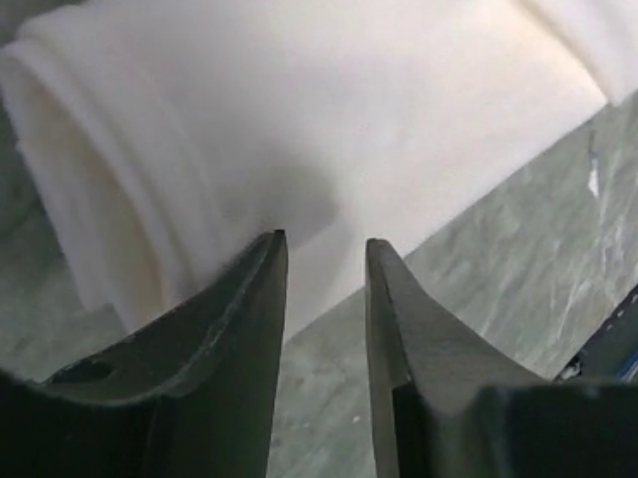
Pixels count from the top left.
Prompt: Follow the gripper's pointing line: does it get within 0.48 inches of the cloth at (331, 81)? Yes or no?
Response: No.

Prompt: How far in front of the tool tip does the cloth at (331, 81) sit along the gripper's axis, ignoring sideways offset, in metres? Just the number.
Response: 0.029

